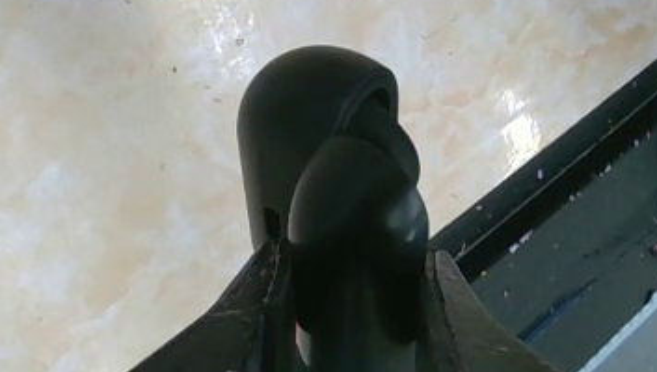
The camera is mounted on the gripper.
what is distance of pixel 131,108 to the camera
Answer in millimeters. around 277 millimeters
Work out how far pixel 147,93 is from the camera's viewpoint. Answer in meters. around 0.278 meters
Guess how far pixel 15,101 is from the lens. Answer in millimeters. around 254 millimeters
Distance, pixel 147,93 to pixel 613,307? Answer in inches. around 12.8 inches
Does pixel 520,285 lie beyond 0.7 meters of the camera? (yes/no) no
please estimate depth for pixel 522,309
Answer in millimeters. around 434 millimeters
